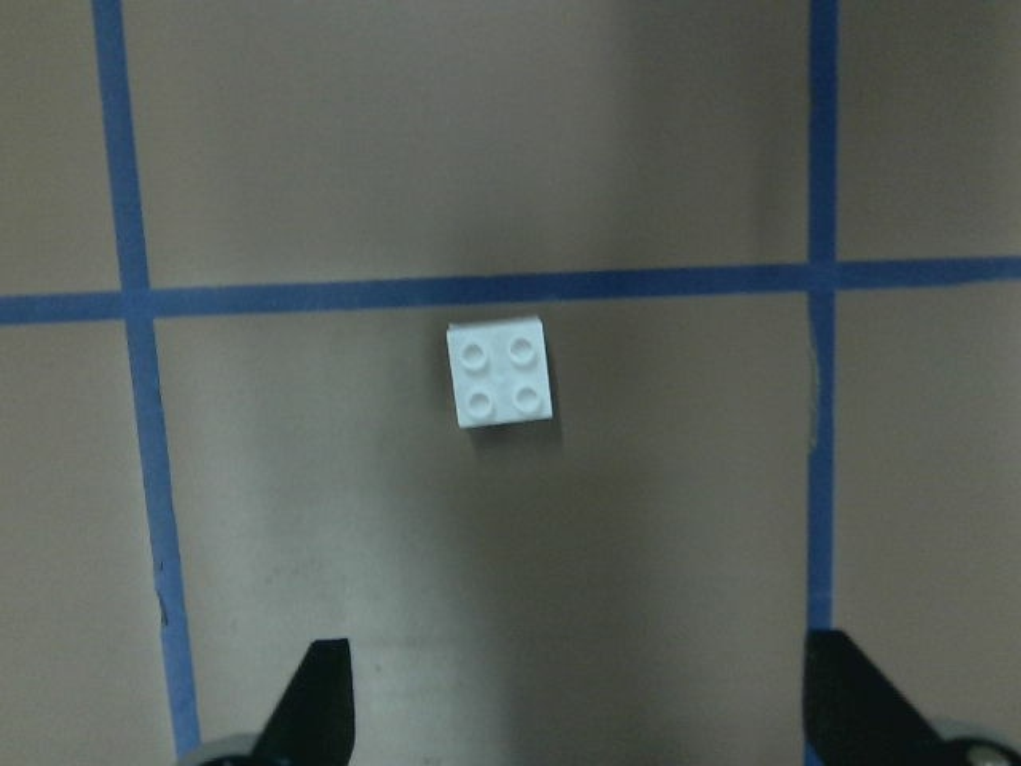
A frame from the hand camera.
Q1. Before I pick it up, is the block wider than 7.8 cm?
[A] No [B] Yes
A1. [A]

Q2. depth of the block
[A] 24 cm [B] 38 cm
A2. [A]

